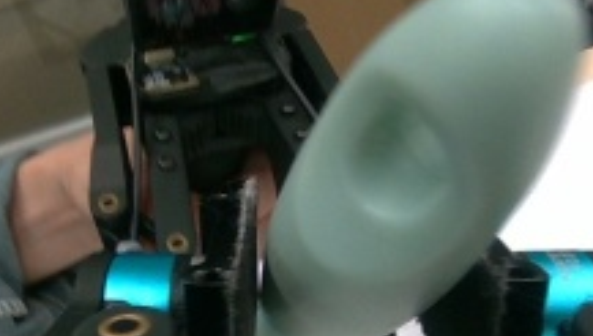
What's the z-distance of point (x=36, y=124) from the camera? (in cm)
Its depth is about 258.9 centimetres.
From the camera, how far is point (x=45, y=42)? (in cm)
I'd say 244.8 centimetres.
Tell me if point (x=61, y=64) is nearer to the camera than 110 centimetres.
No.
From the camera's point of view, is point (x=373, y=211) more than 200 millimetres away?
No.
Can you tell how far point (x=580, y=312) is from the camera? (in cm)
6.9 centimetres, roughly.
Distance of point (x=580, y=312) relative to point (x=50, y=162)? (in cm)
About 26.2 centimetres, straight-line.
